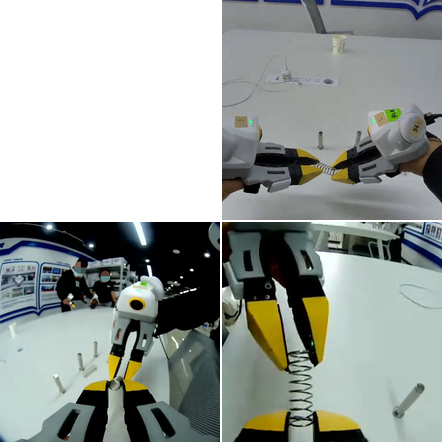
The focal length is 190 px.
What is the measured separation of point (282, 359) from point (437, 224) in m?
3.617

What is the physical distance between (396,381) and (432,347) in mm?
136

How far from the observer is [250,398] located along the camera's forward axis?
196 mm

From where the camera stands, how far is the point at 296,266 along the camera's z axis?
0.467 feet

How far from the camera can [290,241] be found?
0.151 meters

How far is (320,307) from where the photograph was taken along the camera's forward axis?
13.1 centimetres

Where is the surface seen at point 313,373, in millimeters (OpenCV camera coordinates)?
(-24, 56, 244)

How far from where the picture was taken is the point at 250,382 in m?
0.214

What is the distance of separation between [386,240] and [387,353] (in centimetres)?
228.6

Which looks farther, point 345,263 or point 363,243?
point 363,243

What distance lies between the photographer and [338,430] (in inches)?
3.34

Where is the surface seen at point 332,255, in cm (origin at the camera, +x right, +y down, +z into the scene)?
(1.0, -30.5, 70.0)

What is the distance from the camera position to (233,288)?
116mm

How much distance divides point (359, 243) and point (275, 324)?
272.3cm

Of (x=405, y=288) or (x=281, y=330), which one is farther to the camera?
(x=405, y=288)

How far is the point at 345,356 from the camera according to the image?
0.914 ft

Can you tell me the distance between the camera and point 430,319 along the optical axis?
1.345ft

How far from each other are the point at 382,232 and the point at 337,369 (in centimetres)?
217.0

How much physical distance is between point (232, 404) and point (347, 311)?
27.8cm

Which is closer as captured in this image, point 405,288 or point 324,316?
point 324,316

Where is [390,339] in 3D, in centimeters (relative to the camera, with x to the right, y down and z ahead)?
(10.9, 1.3, 32.9)

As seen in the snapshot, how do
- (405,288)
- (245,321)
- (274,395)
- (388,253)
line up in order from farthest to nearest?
1. (388,253)
2. (405,288)
3. (245,321)
4. (274,395)

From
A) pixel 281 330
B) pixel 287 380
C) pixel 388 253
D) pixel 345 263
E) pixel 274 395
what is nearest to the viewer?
pixel 281 330
